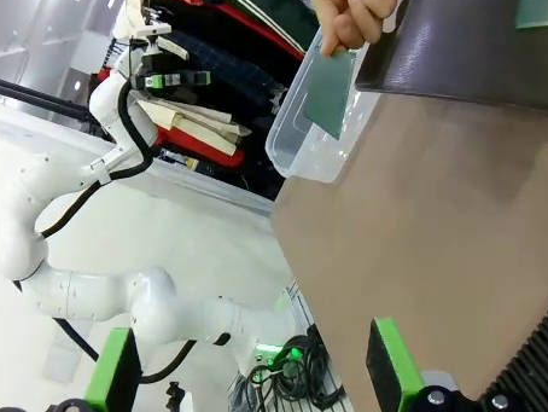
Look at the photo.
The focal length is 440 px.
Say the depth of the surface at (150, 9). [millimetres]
About 1741 millimetres.
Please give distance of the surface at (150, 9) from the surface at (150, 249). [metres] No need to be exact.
Close to 1.11 metres.
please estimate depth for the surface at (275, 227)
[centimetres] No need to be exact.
Approximately 102 centimetres.
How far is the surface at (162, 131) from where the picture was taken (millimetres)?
Maybe 2074 millimetres.
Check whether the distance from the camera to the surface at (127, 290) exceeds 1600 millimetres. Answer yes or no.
no
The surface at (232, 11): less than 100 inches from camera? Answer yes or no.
yes
